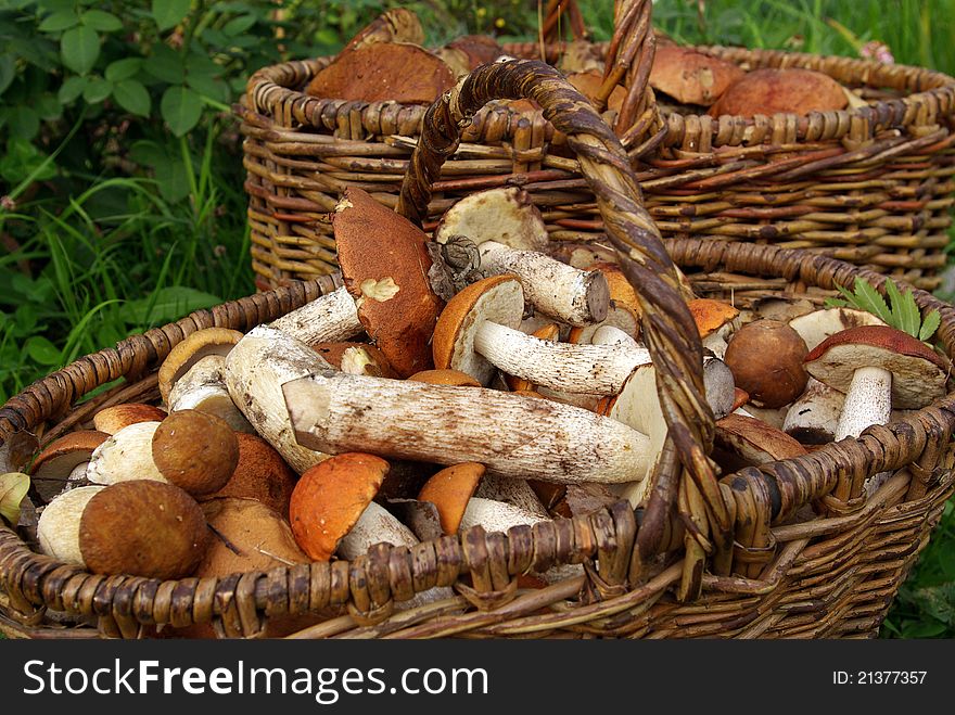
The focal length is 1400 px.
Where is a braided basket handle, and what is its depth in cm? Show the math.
Position in the image: (636, 264)
Endpoints: (497, 64), (727, 572)
Size in pixels = √((727 − 497)² + (572 − 64)²) = 558 px
Real size ≈ 20.6 cm
Depth = focal length × real size ÷ size in pixels = 1400 × 20.6 ÷ 558 = 51.7 cm
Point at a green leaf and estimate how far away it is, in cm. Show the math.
Position in the image: (166, 305)
Endpoints: (119, 315), (218, 297)
Size in pixels = √((218 − 119)² + (315 − 297)²) = 101 px
Real size ≈ 6.3 cm
Depth = focal length × real size ÷ size in pixels = 1400 × 6.3 ÷ 101 = 87.3 cm
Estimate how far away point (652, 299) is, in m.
0.510
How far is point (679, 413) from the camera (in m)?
0.506
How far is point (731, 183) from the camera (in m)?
0.789
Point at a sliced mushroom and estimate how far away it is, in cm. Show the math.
Position in the image: (525, 254)
Endpoints: (460, 200), (601, 319)
Size in pixels = √((601 − 460)² + (319 − 200)²) = 185 px
Real size ≈ 9.1 cm
Depth = focal length × real size ÷ size in pixels = 1400 × 9.1 ÷ 185 = 68.9 cm
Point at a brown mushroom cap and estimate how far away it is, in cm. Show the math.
Position in the image: (386, 278)
Endpoints: (356, 189), (419, 369)
Size in pixels = √((419 − 356)² + (369 − 189)²) = 191 px
Real size ≈ 8.5 cm
Depth = focal length × real size ÷ size in pixels = 1400 × 8.5 ÷ 191 = 62.3 cm
